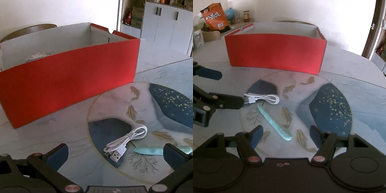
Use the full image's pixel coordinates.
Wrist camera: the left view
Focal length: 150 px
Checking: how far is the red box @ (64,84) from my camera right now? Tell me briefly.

The distance between the lens and the red box @ (64,84) is 24.5 cm.

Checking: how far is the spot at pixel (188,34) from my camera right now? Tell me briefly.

The distance between the lens and the spot at pixel (188,34) is 174.0 cm.

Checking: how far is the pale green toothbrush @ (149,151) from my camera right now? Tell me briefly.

The distance between the lens and the pale green toothbrush @ (149,151) is 19.4 cm.

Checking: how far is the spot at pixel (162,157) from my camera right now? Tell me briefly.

The distance between the lens and the spot at pixel (162,157) is 18.5 cm.

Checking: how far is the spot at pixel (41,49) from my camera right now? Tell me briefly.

The distance between the lens and the spot at pixel (41,49) is 38.1 cm.

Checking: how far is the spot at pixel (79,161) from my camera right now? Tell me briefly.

The distance between the lens and the spot at pixel (79,161) is 18.9 cm.

